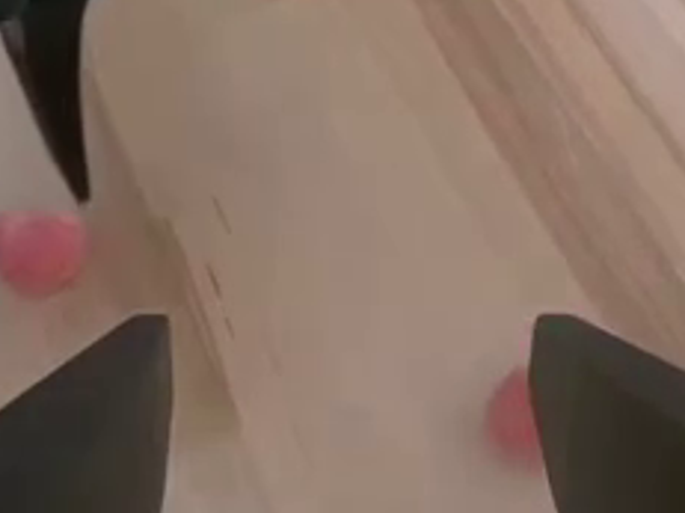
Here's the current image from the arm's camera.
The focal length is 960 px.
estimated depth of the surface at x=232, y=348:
29cm
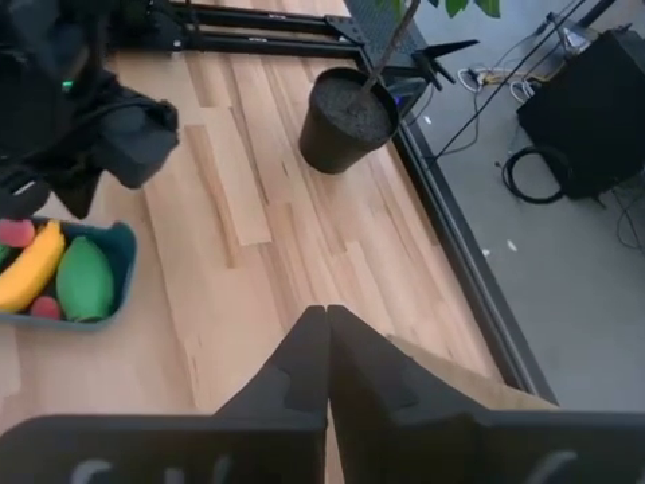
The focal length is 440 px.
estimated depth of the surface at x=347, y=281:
54cm
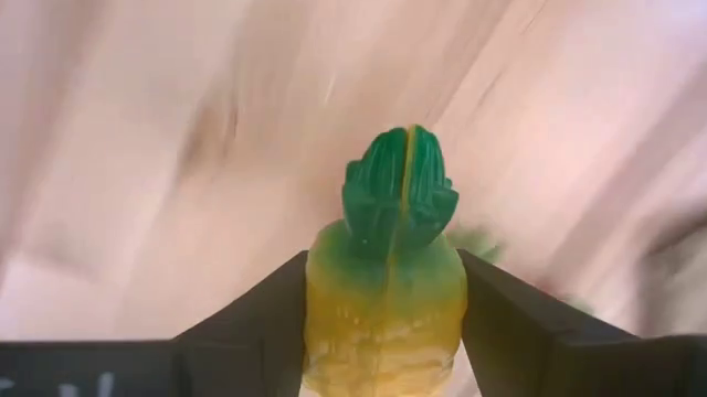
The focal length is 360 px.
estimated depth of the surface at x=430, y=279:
8cm
